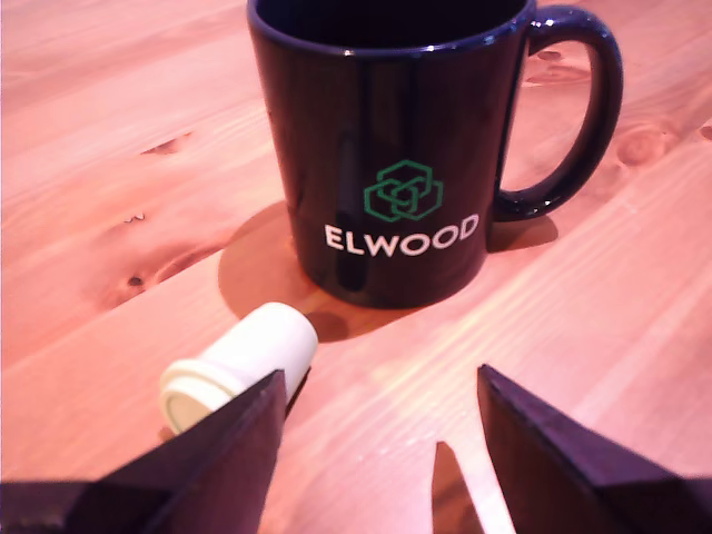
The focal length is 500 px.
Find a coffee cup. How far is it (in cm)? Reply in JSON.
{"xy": [395, 145], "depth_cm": 13.8}
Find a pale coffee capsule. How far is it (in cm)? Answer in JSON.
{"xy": [240, 365], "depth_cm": 12.4}
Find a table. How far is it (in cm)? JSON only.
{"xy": [100, 168], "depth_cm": 26.2}
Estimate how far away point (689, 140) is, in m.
0.25
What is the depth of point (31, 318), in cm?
19.4
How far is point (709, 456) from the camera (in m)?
0.15
